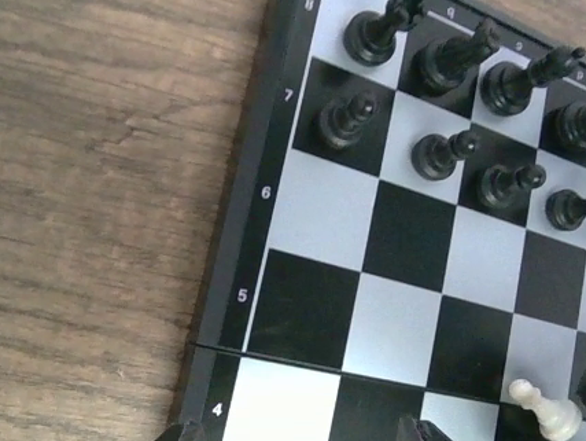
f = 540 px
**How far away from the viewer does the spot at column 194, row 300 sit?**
I'd estimate 169 millimetres.

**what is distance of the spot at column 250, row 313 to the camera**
Looks like 158 millimetres.

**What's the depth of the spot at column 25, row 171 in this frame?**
Estimated at 157 millimetres.

